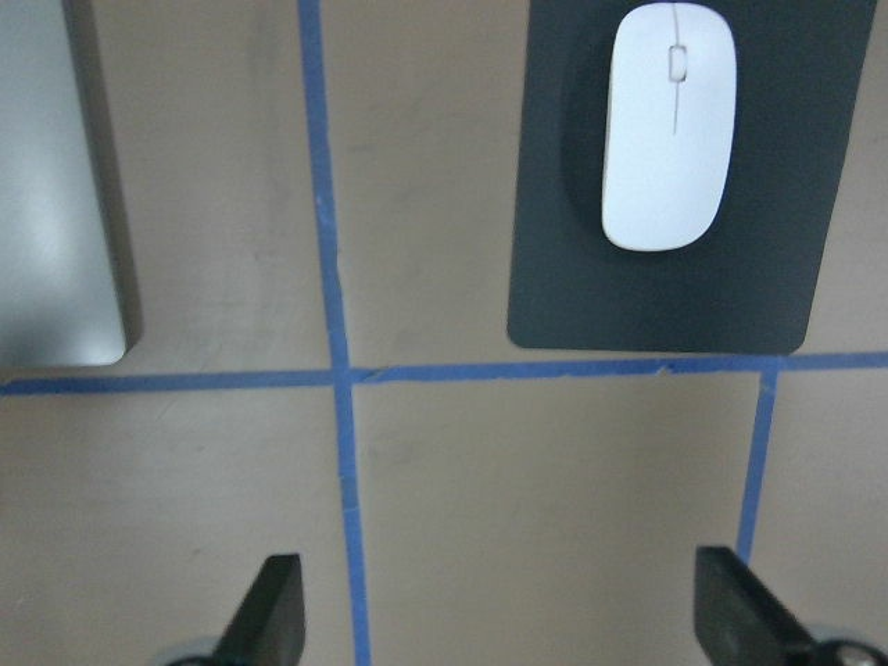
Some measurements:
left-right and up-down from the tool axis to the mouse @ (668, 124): right by 9 cm / up by 14 cm
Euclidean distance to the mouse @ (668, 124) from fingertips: 22 cm
